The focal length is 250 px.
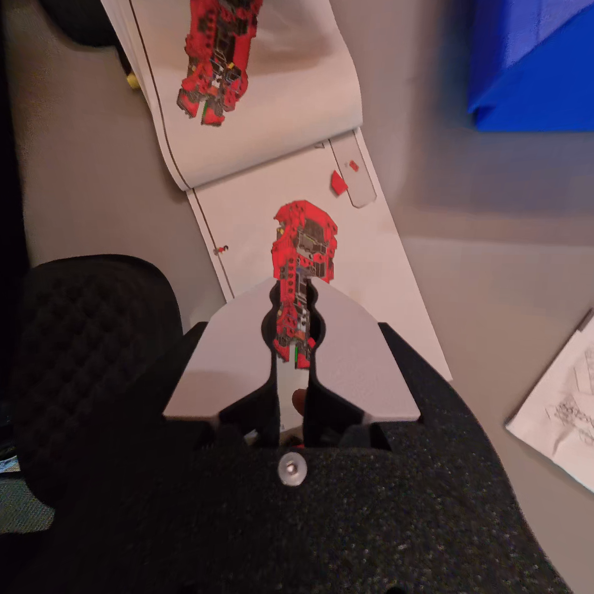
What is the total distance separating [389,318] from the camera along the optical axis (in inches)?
6.63

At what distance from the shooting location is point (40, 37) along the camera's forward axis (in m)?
0.18

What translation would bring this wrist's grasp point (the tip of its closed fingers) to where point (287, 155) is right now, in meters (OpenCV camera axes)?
(-0.005, -0.087, 0.026)

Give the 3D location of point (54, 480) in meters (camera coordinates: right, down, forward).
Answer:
(-0.169, 0.128, 0.174)

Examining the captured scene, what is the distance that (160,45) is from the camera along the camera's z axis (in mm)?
157

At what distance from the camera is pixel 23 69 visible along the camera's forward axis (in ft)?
0.61

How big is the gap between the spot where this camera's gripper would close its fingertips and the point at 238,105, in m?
0.11

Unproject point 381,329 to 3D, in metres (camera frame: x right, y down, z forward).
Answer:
(0.031, 0.012, 0.090)

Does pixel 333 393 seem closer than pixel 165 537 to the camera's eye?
No

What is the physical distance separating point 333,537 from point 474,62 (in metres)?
0.21

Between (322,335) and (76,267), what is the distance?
0.600 ft

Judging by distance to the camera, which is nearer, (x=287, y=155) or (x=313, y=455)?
(x=313, y=455)

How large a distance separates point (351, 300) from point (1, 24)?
331 millimetres

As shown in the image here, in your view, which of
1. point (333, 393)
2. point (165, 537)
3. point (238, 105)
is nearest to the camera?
point (165, 537)

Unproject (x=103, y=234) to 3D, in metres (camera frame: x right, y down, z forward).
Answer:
(-0.144, -0.047, 0.186)

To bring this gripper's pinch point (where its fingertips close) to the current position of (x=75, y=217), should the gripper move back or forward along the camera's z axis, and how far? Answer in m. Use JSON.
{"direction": "forward", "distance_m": 0.043}

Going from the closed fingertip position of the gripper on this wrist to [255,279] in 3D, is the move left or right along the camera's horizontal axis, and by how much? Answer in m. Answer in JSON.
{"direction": "left", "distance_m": 0.028}

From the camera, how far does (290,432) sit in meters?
0.18

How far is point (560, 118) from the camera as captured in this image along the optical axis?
139 millimetres

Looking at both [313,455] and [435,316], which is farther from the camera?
[435,316]

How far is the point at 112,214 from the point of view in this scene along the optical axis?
0.18 m

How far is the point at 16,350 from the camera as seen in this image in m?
0.17

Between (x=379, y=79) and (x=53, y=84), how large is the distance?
0.777 ft

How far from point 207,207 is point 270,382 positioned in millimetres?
148

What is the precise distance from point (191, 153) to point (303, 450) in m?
0.17

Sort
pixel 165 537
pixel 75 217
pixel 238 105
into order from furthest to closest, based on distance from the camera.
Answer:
1. pixel 75 217
2. pixel 238 105
3. pixel 165 537

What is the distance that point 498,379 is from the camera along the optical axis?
0.16 metres
